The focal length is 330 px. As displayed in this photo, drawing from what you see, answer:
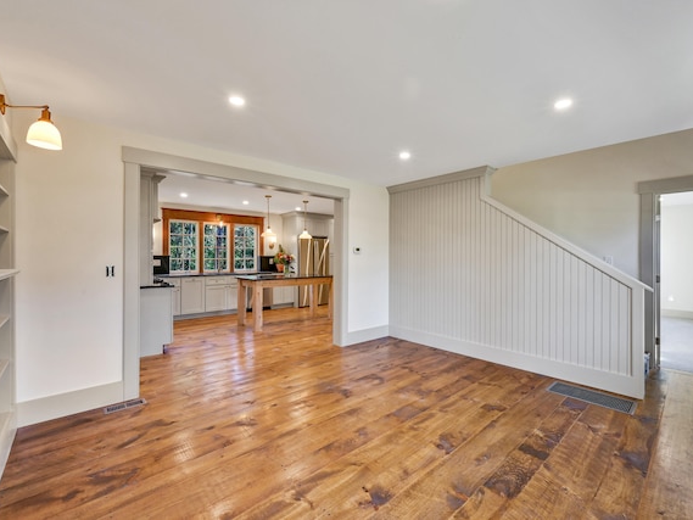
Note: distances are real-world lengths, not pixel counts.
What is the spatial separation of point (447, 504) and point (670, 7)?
103 inches

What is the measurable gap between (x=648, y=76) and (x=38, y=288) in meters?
4.61

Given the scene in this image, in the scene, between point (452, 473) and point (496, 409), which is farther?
point (496, 409)

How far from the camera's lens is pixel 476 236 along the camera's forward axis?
423 cm

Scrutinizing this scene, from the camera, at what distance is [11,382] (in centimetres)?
251

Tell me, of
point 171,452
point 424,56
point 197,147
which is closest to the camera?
point 424,56

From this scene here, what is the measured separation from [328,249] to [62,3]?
7455mm

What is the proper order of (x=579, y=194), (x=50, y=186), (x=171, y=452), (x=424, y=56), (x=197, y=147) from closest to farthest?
(x=424, y=56) < (x=171, y=452) < (x=50, y=186) < (x=197, y=147) < (x=579, y=194)

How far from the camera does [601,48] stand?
5.69 ft

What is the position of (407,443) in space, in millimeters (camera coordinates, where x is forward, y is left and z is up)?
(2271, -430, -1282)

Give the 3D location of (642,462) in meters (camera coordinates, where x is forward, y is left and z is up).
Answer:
(2.02, -1.89, -1.29)

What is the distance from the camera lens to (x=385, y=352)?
14.7 ft

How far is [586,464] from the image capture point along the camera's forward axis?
2.00 meters

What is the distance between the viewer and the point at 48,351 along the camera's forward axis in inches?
109

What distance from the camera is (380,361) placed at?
411 cm

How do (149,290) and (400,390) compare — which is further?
(149,290)

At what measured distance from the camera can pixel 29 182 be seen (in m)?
2.68

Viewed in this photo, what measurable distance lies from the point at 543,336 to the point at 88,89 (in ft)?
15.4

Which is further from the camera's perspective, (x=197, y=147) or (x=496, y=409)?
(x=197, y=147)

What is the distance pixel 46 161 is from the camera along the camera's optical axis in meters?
2.73

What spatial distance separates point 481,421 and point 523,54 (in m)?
2.56

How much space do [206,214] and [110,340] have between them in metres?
5.31

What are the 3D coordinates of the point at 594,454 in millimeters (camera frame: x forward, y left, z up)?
(2101, -1646, -1287)
